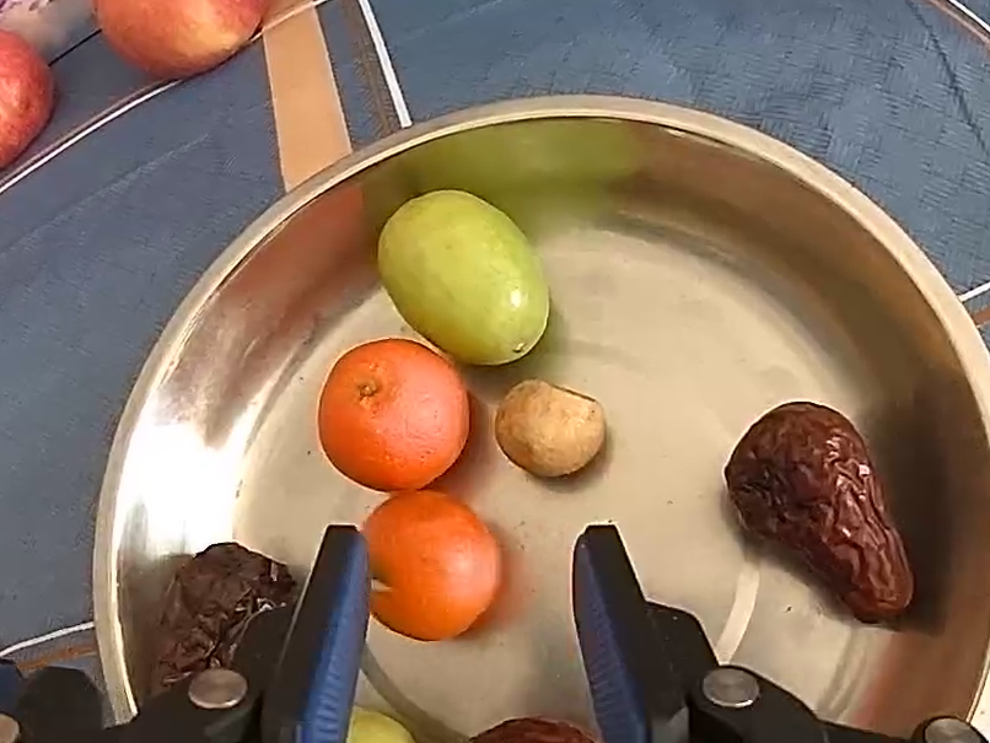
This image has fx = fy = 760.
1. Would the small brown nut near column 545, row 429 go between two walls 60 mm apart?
Yes
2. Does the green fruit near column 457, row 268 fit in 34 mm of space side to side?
No
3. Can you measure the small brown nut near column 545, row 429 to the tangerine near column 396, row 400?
Around 36 mm
